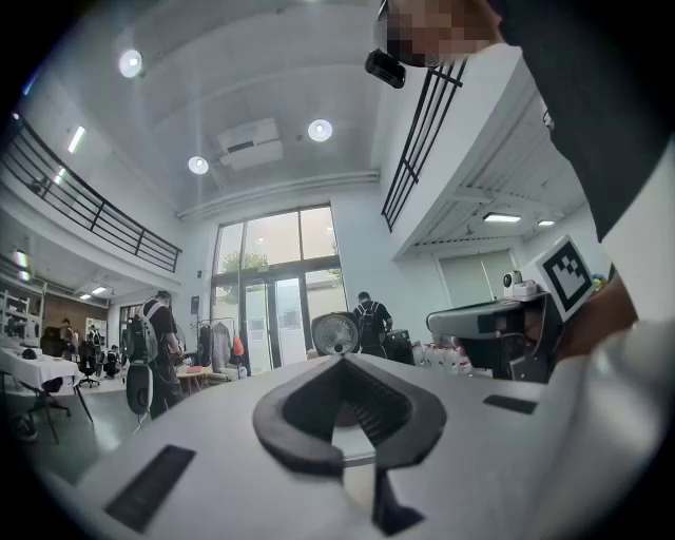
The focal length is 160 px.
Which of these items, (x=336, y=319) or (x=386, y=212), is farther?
(x=386, y=212)

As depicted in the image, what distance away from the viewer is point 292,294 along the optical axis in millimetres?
3582

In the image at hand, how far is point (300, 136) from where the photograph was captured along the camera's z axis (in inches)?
118.67

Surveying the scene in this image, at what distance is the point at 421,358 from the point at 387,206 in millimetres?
3325

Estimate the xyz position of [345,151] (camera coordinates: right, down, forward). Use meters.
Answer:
(0.127, -3.084, 3.479)

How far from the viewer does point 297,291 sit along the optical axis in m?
3.606

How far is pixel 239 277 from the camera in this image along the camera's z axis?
363.2 cm

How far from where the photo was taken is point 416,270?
3.441 metres

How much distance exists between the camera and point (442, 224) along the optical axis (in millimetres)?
2681

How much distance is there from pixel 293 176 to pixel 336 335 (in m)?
4.432

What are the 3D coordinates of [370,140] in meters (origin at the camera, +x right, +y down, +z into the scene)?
(0.747, -3.249, 3.233)

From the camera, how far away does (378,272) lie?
3444 mm

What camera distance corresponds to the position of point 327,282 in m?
3.686

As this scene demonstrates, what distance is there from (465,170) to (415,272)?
8.067 feet

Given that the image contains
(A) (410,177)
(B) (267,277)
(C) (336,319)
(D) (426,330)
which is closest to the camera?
(C) (336,319)

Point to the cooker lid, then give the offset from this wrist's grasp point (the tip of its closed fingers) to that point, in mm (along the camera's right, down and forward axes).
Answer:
(336,333), offset (-27, 285, 727)

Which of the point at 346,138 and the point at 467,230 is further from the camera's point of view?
the point at 346,138

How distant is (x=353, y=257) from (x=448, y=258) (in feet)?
7.959
